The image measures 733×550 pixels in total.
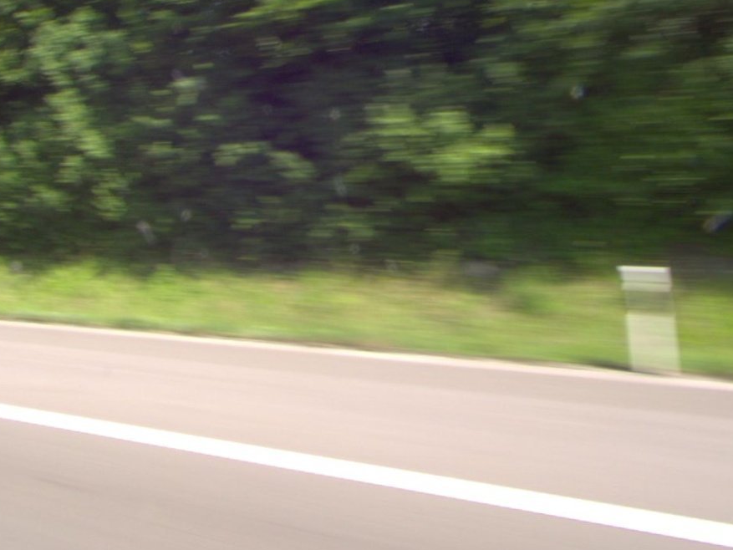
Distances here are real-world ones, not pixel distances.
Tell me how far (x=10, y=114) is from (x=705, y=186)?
1589 cm

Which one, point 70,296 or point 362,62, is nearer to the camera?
point 362,62

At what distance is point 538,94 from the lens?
1332cm

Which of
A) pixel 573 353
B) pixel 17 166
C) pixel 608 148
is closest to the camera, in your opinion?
pixel 573 353

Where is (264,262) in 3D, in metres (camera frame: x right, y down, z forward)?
(-1.95, -0.22, 15.42)

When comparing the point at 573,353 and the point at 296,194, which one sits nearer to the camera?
the point at 573,353

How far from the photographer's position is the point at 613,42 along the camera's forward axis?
12783 millimetres

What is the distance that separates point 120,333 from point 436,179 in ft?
18.5

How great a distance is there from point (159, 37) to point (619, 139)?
9.43 meters

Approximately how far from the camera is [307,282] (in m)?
14.3

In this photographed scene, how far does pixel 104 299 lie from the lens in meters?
14.6

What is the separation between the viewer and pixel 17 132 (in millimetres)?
17974

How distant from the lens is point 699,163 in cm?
1229

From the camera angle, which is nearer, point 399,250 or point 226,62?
point 399,250

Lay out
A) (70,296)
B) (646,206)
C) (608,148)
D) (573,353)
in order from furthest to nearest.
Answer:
(70,296) > (646,206) > (608,148) > (573,353)

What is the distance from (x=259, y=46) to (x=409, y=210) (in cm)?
406

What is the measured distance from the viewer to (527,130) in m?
13.4

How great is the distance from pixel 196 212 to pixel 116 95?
139 inches

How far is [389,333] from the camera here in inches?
410

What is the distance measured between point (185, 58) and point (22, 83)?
4749mm

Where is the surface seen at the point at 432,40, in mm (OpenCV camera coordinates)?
(1259, -4367, 15904)

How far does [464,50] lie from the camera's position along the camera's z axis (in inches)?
622

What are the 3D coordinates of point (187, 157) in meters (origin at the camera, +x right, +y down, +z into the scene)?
(-3.45, -2.17, 15.40)
